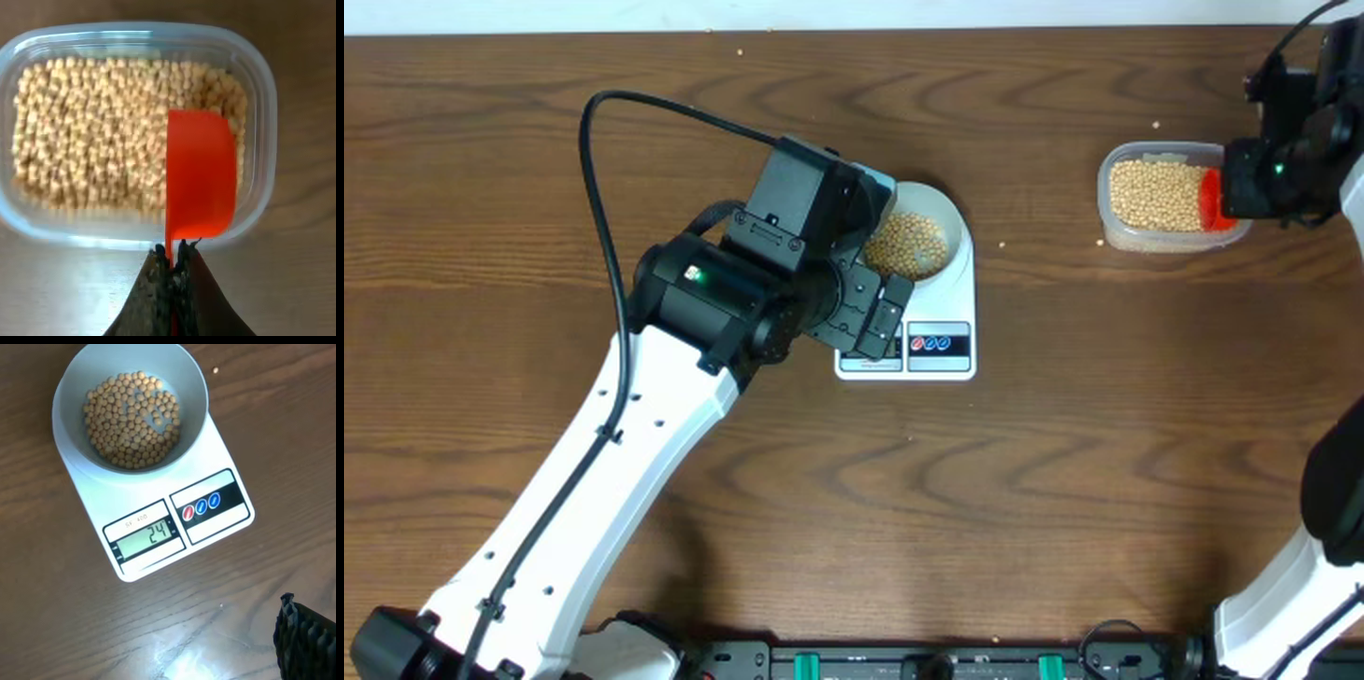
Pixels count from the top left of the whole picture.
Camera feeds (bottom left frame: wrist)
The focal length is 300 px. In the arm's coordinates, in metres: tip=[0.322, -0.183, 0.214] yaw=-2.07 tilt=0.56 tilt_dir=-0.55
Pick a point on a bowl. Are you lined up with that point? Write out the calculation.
Bowl: at (69, 400)
Where the gripper would land: (129, 568)
Offset right in the picture ≈ -0.052 m
Offset up in the picture ≈ 0.143 m
Picture right, in the arm's axes = (cos(yaw), sin(yaw)) = (cos(-2.07), sin(-2.07)) = (-0.479, -0.878)
Picture up, in the arm's axes = (-sin(yaw), cos(yaw)) = (0.878, -0.479)
Move = offset right × picture right + offset up × picture up = -0.052 × (-0.479, -0.878) + 0.143 × (0.878, -0.479) = (0.150, -0.023) m
Goal = tip + move = (0.322, -0.183) + (0.150, -0.023) = (0.472, -0.206) m
Length of the move = √(0.150² + (-0.023)²) = 0.152 m
Lined up (within 0.02 m)? 0.152 ≥ 0.02, so no
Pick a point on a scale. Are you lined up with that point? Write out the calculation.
Scale: at (111, 497)
Where the gripper would land: (129, 568)
Offset right in the picture ≈ -0.018 m
Offset up in the picture ≈ 0.069 m
Picture right, in the arm's axes = (cos(yaw), sin(yaw)) = (cos(-2.07), sin(-2.07)) = (-0.479, -0.878)
Picture up, in the arm's axes = (-sin(yaw), cos(yaw)) = (0.878, -0.479)
Move = offset right × picture right + offset up × picture up = -0.018 × (-0.479, -0.878) + 0.069 × (0.878, -0.479) = (0.069, -0.017) m
Goal = tip + move = (0.322, -0.183) + (0.069, -0.017) = (0.391, -0.200) m
Length of the move = √(0.069² + (-0.017)²) = 0.071 m
Lined up (within 0.02 m)? 0.071 ≥ 0.02, so no
